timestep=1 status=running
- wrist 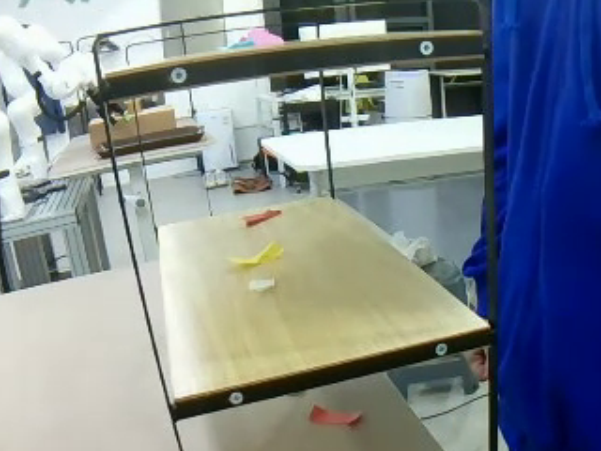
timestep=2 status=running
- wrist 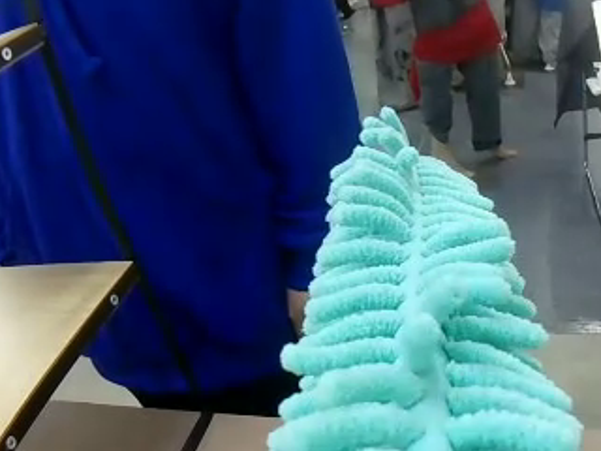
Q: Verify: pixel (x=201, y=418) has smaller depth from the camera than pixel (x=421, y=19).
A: yes
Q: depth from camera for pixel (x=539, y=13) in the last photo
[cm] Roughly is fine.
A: 312
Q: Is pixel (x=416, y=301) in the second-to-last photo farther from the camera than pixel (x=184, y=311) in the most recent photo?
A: no
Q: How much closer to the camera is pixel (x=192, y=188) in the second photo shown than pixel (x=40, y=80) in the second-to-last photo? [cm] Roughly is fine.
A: 190
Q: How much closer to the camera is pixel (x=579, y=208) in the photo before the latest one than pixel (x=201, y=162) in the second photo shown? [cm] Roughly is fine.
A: 10
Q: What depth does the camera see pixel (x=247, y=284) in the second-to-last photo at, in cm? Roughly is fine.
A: 54
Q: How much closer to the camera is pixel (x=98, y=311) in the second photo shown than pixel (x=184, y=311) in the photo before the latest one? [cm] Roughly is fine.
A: 7
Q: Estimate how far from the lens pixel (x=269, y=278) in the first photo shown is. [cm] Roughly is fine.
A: 54
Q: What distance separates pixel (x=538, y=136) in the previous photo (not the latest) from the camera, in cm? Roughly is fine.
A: 53
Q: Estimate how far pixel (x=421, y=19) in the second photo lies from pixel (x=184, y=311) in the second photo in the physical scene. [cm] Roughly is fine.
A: 182
